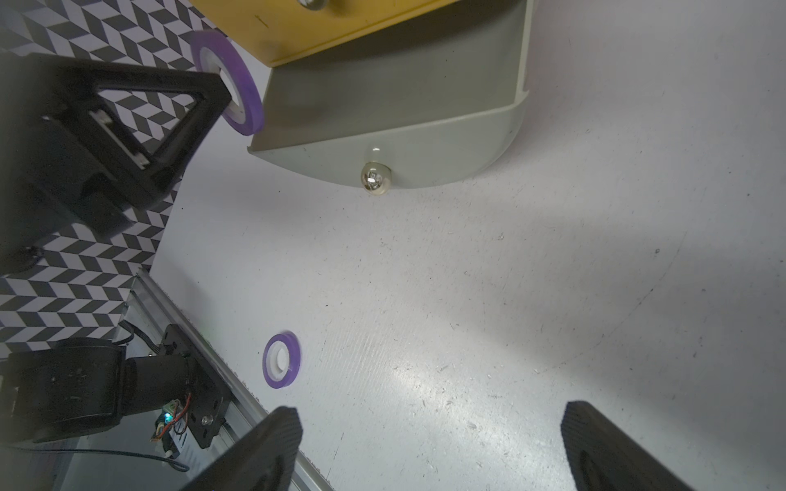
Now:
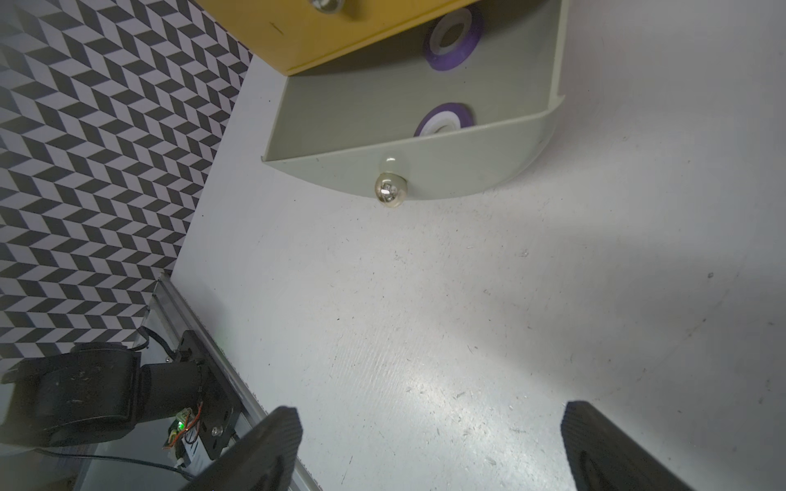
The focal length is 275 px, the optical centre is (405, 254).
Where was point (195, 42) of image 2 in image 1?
[167, 28]
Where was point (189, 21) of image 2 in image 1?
[161, 6]
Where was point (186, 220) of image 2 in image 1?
[163, 213]
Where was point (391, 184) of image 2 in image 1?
[376, 173]
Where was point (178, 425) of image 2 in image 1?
[166, 417]
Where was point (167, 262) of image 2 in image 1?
[145, 257]
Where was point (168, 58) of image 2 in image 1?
[140, 44]
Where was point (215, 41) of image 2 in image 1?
[189, 27]
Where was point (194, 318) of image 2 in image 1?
[177, 313]
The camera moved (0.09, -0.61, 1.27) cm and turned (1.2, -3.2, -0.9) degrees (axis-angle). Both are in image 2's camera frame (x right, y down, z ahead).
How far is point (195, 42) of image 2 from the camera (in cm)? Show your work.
In image 1: (167, 28)
Lens distortion: small, but non-square pixels can throw off triangulation
Depth by eye ≈ 50.2 cm
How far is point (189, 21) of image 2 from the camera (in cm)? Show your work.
In image 1: (161, 6)
Lens distortion: small, but non-square pixels can throw off triangulation
Depth by eye ≈ 49.1 cm
